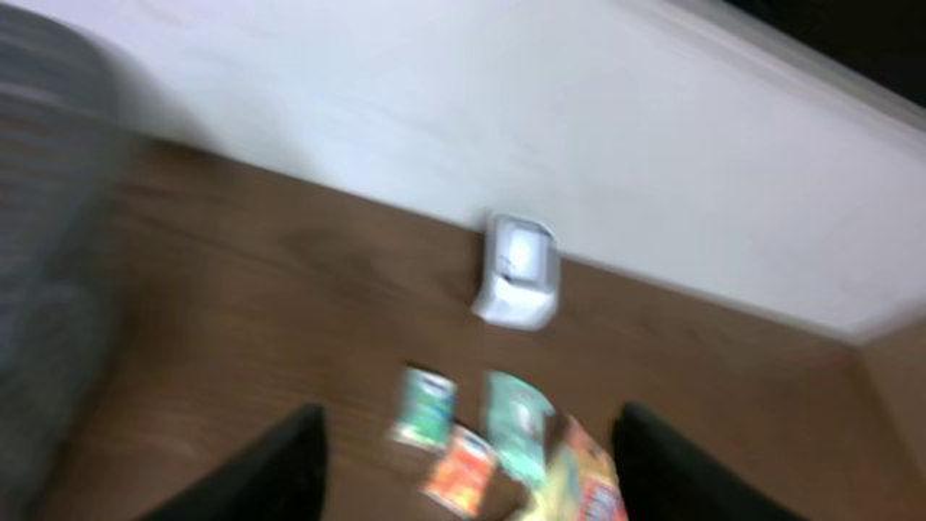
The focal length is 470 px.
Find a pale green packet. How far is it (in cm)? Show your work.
Position in the image: (518, 407)
Edge pixels: (517, 479), (521, 380)
Apparent size = √((521 - 517)² + (479 - 380)²) = 99 px
Real size ≈ 11.6 cm
Distance = focal length × real size / apparent size = 470 × 11.6 / 99 = 55.1 cm
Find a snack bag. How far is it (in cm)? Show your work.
Position in the image: (465, 469)
Edge pixels: (440, 460), (485, 484)
Apparent size = √((485 - 440)² + (484 - 460)²) = 51 px
Real size ≈ 5.2 cm
Distance = focal length × real size / apparent size = 470 × 5.2 / 51 = 47.9 cm
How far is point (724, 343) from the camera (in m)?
0.80
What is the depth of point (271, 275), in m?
0.54
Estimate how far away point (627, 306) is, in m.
0.75
